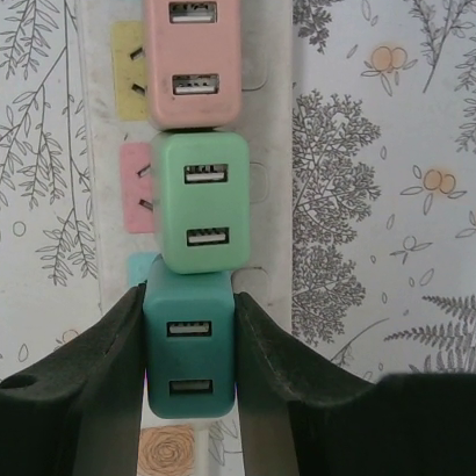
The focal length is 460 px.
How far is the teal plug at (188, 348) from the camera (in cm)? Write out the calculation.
True size ≈ 4.0 cm
Opposite edges: (188, 275), (188, 417)
Size in pixels = 417 − 275 = 142 px
Depth = focal length × true size / size in pixels = 460 × 4.0 / 142 = 13.0 cm
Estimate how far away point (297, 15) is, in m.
0.193
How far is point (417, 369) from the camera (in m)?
0.237
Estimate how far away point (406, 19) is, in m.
0.198
